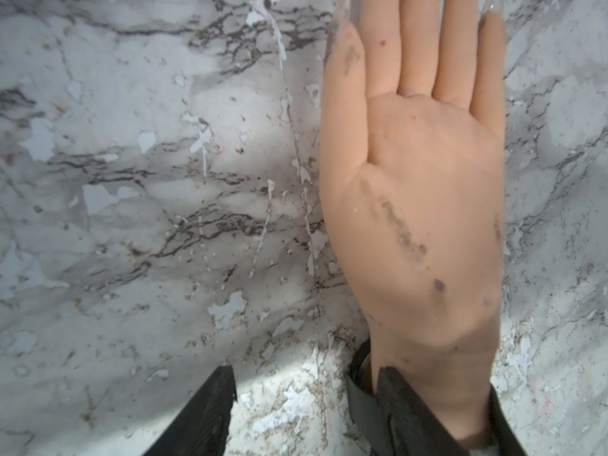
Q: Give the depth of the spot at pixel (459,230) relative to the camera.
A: 3.5 inches
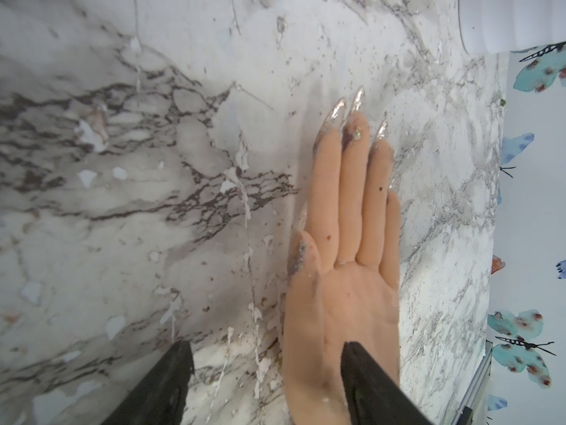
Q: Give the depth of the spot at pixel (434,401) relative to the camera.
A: 13.6 inches
